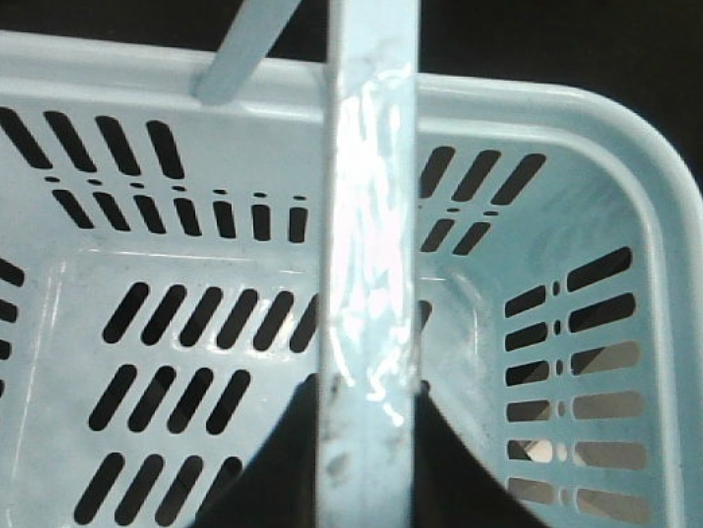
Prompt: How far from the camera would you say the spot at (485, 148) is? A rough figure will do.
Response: 228 mm

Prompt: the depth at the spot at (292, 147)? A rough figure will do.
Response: 233 mm

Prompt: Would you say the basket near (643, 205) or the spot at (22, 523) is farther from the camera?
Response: The spot at (22, 523)

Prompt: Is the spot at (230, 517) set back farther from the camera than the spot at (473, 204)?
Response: No

